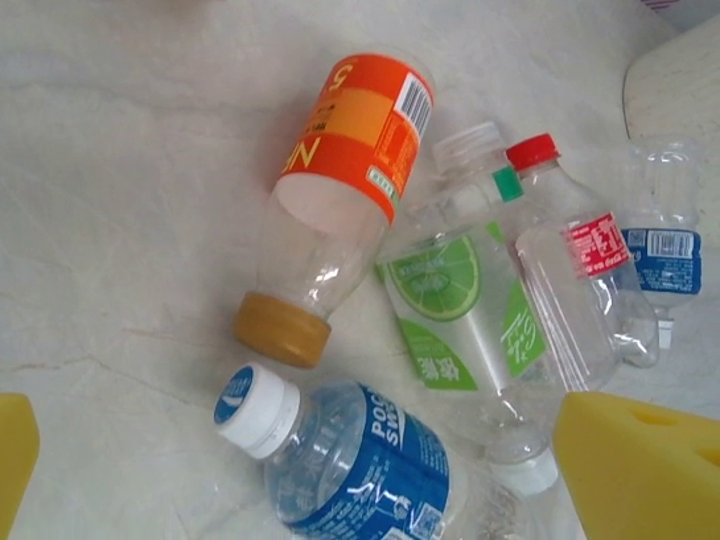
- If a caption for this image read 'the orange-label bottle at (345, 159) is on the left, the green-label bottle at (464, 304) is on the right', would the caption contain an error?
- No.
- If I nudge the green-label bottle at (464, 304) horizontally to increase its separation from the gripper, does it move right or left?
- Right.
